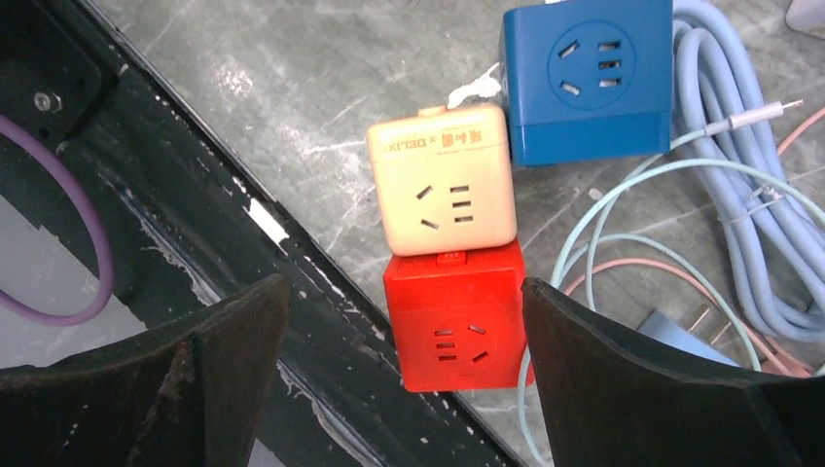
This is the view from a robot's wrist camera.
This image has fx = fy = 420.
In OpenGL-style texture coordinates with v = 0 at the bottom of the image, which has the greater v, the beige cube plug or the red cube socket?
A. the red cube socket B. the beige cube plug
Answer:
B
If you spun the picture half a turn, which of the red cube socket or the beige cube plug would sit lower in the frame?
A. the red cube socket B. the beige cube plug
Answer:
B
